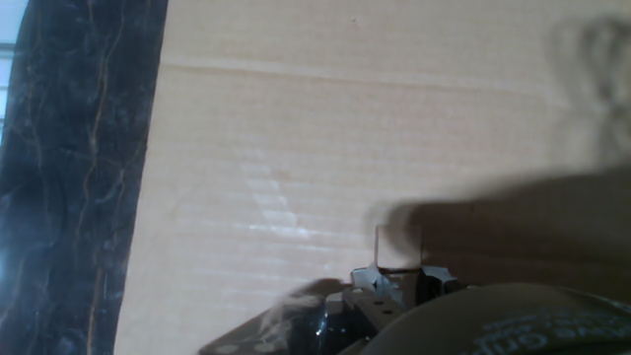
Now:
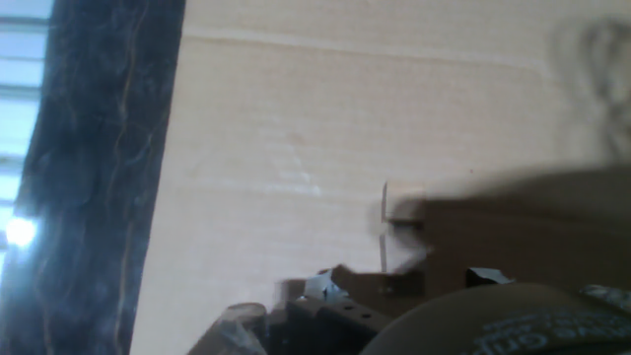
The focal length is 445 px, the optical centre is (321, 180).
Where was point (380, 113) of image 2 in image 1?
[372, 146]
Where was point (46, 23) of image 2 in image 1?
[12, 48]
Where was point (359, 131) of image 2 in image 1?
[350, 166]
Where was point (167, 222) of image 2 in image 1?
[139, 267]
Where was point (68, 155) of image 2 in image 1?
[33, 193]
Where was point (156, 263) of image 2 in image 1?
[127, 314]
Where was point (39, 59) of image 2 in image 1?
[4, 88]
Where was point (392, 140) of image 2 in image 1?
[386, 175]
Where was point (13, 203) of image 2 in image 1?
out of view
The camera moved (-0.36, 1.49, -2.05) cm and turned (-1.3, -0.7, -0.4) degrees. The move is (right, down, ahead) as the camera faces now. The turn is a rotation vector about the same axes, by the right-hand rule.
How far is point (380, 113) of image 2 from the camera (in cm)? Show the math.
In image 1: (372, 146)
Lens distortion: small
With the camera's turn undone = (372, 146) rotated by (1.3, 0.7, 0.4) degrees = (378, 136)
Parallax in y = 136 - 113 = 23 px
Pixels from centre = 136 - 180 = -44 px
Depth = (focal length · move down - pixels from centre · move ahead) / parallax = (445 · 1.49 - (-44) · (-2.05)) / 23 = (663.05 - 90.2) / 23 = 572.85 / 23 = 24.9 cm
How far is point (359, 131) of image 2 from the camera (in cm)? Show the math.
In image 1: (350, 166)
Lens distortion: small
With the camera's turn undone = (350, 166) rotated by (1.3, 0.7, 0.4) degrees = (356, 156)
Parallax in y = 156 - 131 = 25 px
Pixels from centre = 156 - 180 = -24 px
Depth = (focal length · move down - pixels from centre · move ahead) / parallax = (445 · 1.49 - (-24) · (-2.05)) / 25 = (663.05 - 49.2) / 25 = 613.85 / 25 = 24.6 cm
